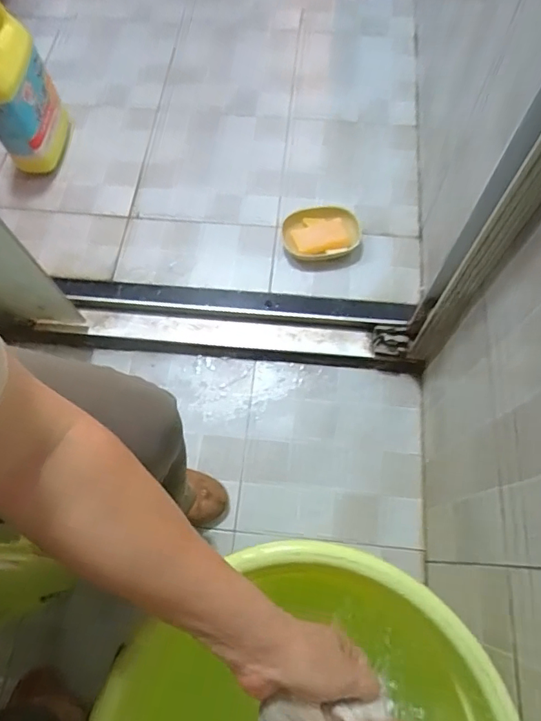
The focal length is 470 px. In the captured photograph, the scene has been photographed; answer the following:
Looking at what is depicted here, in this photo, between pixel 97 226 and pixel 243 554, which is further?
pixel 97 226

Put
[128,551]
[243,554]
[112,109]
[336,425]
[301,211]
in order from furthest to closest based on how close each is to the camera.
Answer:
[112,109] → [301,211] → [336,425] → [243,554] → [128,551]

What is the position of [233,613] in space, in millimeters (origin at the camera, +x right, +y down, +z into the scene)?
(-26, 181, 345)

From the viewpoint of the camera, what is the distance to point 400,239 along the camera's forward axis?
93.0 centimetres

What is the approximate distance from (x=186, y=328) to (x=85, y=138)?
58.2 centimetres

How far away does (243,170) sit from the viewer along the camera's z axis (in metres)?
1.111

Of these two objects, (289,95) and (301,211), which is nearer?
(301,211)

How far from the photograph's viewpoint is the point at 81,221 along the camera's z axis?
95.4 centimetres

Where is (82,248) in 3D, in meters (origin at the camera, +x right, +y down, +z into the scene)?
(-0.368, -0.220, 0.928)

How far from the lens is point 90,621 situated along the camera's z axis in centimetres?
70.9

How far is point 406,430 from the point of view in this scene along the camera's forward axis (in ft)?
2.603

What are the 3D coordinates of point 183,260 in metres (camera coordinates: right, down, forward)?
(-0.170, -0.195, 0.919)

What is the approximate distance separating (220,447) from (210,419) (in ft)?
0.179

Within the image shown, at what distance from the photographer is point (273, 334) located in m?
0.845

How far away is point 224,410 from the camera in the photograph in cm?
84.0

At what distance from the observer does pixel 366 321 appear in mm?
824

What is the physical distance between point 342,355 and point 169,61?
2.970ft

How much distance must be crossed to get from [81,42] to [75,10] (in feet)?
0.374

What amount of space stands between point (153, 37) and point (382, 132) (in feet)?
2.194

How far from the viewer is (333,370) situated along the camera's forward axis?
834 mm

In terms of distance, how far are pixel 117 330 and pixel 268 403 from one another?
11.84 inches

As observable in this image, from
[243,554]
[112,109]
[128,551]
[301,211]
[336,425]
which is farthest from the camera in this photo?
[112,109]
